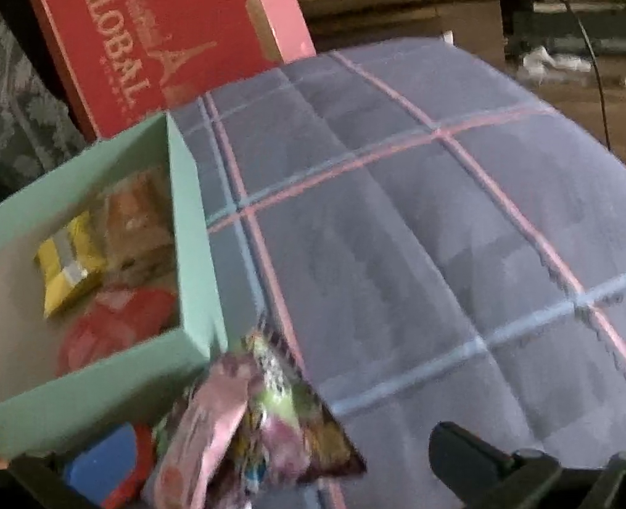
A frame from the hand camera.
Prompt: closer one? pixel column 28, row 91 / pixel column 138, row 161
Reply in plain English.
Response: In the depth comparison of pixel column 28, row 91 and pixel column 138, row 161, the closer one is pixel column 138, row 161.

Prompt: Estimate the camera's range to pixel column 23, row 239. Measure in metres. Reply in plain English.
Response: The depth of pixel column 23, row 239 is 0.375 metres.

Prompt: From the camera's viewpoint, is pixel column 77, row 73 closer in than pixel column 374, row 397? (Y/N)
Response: N

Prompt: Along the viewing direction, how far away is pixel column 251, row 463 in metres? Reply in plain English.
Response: From the lens, pixel column 251, row 463 is about 0.152 metres away.

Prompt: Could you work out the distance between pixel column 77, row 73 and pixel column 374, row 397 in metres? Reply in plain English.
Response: Straight-line distance, pixel column 77, row 73 to pixel column 374, row 397: 0.582 metres.

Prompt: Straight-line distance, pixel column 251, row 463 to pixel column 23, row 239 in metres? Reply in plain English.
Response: The 3D distance between pixel column 251, row 463 and pixel column 23, row 239 comes to 0.351 metres.

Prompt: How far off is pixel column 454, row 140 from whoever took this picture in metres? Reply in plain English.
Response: From where the picture was taken, pixel column 454, row 140 is about 0.319 metres away.

